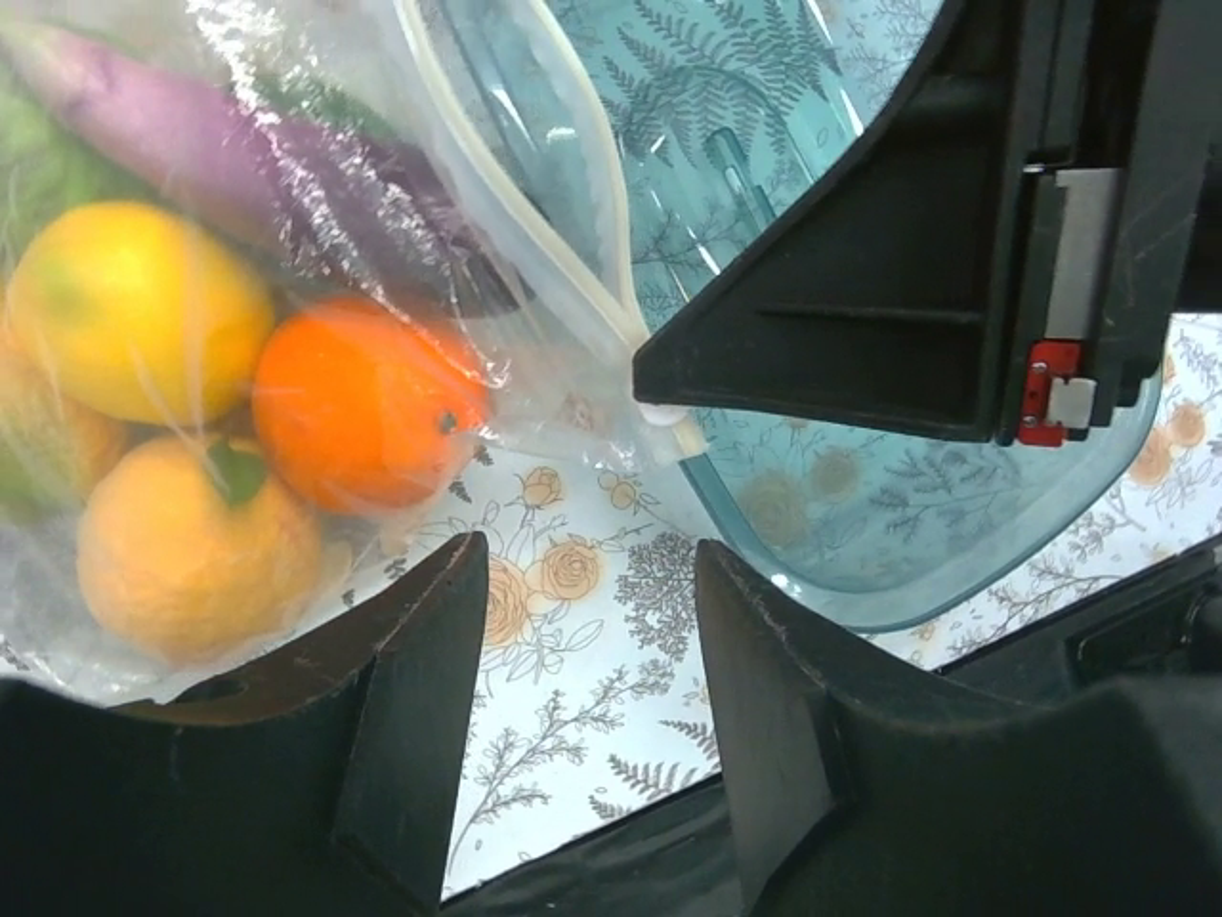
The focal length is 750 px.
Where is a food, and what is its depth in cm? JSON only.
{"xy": [367, 396], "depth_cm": 20.7}
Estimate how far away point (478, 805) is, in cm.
32.2
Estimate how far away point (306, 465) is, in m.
0.211
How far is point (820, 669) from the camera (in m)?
0.083
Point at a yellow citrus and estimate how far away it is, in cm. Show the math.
Location: (146, 319)
Edge pixels: (96, 410), (181, 219)
Apparent span = sqrt((181 - 96)^2 + (410 - 219)^2) = 209 px
Actual span: about 5.6 cm
Depth = focal length * actual span / apparent span = 750 * 5.6 / 209 = 20.1 cm
